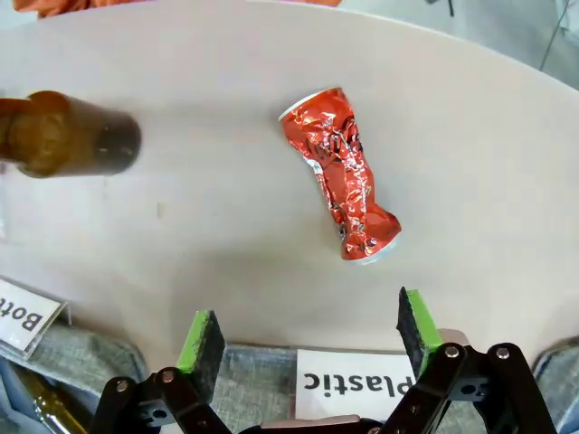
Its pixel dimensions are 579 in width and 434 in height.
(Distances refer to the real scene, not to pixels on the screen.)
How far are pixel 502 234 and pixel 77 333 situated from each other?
41.2cm

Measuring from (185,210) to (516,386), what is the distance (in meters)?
0.25

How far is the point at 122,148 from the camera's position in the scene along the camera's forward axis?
22.6cm

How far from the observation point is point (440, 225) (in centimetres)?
26.3

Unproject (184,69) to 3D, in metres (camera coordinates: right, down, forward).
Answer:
(-0.088, -0.126, 0.242)

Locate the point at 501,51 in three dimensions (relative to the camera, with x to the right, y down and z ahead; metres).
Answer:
(0.931, -0.753, 1.095)

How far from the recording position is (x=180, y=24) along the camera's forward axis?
23.6 cm

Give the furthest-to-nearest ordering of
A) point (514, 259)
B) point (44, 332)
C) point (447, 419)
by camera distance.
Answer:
point (514, 259) → point (44, 332) → point (447, 419)

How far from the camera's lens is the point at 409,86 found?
9.69 inches

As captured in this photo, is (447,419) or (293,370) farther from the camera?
(293,370)

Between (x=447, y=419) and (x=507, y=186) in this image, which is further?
(x=507, y=186)

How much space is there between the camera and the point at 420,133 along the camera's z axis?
252 millimetres

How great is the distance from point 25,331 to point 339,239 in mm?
301

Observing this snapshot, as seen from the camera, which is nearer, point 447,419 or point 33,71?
point 447,419

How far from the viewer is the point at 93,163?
0.19 meters

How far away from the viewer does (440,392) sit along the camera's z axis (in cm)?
7.4

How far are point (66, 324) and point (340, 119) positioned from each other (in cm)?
31.2

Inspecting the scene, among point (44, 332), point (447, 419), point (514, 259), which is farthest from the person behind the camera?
point (514, 259)

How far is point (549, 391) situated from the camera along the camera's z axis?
24.9 centimetres

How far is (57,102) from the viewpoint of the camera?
0.465 ft

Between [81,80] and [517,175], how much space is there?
417mm

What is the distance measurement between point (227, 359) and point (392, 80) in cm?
27.6

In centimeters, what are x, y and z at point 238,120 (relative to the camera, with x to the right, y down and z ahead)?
(-4.1, -8.0, 24.9)
